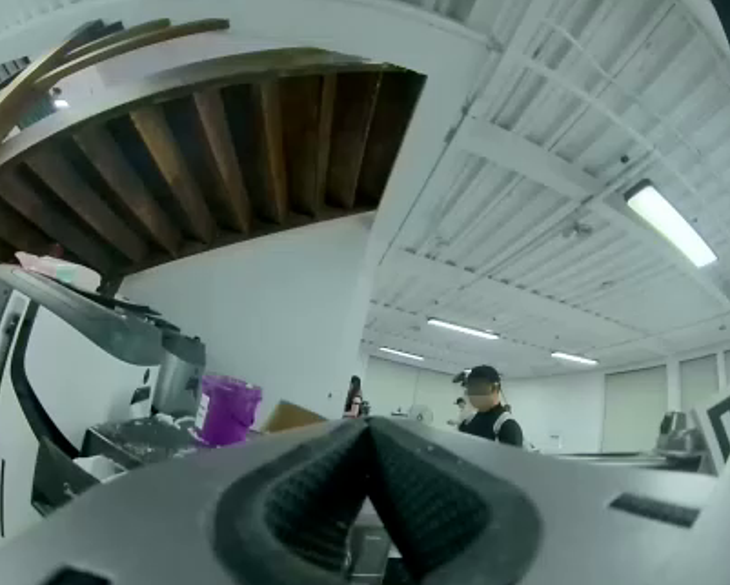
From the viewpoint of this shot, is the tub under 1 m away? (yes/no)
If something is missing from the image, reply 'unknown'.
Yes

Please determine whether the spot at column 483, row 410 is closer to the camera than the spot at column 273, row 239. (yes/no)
Yes

